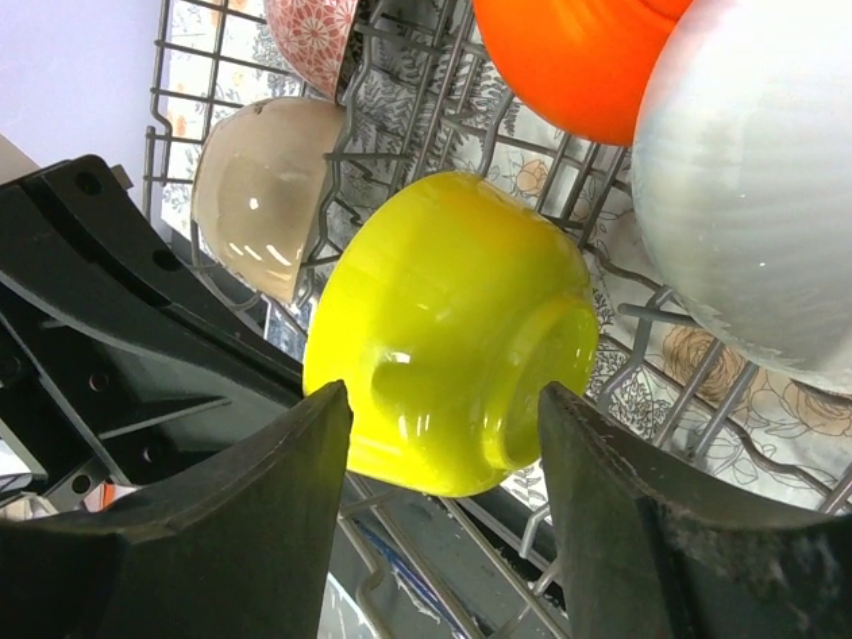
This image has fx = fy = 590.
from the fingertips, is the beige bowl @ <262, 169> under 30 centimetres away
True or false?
True.
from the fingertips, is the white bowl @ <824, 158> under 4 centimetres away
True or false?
False.
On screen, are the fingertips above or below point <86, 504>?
Above.
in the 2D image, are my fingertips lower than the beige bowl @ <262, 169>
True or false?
True.
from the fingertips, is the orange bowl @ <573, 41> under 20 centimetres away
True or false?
True.
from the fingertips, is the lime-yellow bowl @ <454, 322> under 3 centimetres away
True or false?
True.
